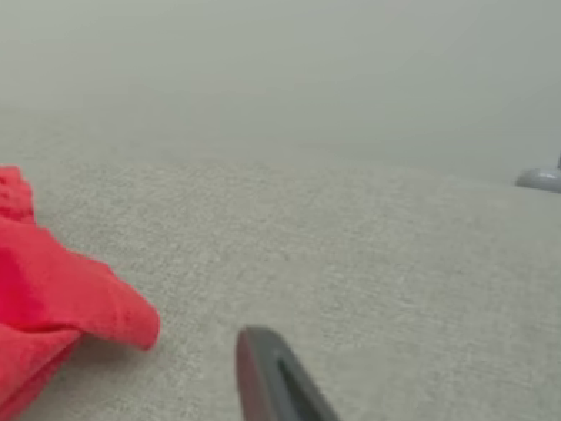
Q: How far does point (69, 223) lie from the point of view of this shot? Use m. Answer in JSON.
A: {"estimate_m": 0.322}
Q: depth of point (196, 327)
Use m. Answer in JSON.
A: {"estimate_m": 0.259}
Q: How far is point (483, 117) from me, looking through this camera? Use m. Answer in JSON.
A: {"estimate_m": 0.671}
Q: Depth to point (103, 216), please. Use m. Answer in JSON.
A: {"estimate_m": 0.330}
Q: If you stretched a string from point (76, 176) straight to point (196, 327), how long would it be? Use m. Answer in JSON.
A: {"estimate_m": 0.150}
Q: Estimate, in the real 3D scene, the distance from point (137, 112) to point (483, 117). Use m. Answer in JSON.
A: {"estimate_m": 0.360}
